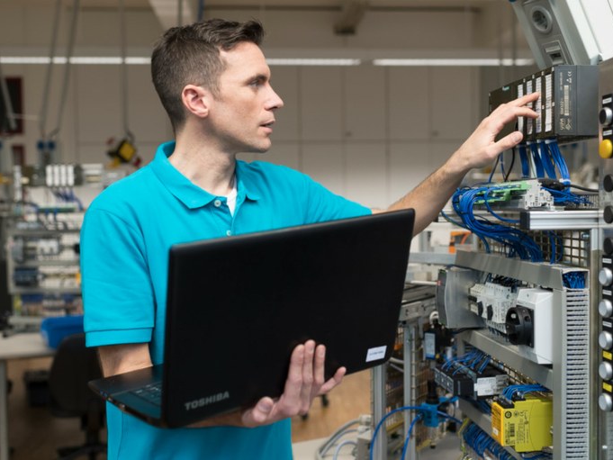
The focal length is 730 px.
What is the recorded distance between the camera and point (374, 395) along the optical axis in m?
2.16

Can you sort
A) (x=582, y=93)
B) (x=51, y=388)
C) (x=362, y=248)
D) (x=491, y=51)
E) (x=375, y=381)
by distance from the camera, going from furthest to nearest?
(x=491, y=51)
(x=51, y=388)
(x=375, y=381)
(x=582, y=93)
(x=362, y=248)

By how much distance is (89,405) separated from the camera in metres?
3.44

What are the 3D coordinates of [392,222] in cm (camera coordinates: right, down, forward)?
(13, -1, 111)

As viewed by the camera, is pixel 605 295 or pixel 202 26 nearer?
pixel 605 295

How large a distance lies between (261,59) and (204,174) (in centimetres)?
25

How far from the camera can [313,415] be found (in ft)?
15.6

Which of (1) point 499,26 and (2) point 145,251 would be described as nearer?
(2) point 145,251

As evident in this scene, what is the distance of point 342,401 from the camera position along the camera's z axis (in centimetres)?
508

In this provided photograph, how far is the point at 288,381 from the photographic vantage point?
107 cm

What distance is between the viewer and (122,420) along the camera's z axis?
1.36 meters

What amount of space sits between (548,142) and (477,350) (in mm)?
544

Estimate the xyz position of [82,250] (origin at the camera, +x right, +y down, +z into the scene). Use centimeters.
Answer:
(-40, 4, 130)

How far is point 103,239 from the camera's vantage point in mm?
1278

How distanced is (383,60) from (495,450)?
195 inches

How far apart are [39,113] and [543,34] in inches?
305

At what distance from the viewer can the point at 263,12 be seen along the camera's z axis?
8.68m

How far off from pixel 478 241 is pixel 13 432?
11.6 feet

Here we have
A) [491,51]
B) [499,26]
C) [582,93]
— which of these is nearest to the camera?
[582,93]

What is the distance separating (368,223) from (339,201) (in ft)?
1.98

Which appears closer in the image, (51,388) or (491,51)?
(51,388)

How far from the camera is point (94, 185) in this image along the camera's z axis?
182 inches

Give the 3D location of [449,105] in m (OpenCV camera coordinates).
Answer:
(1.70, -1.48, 8.69)
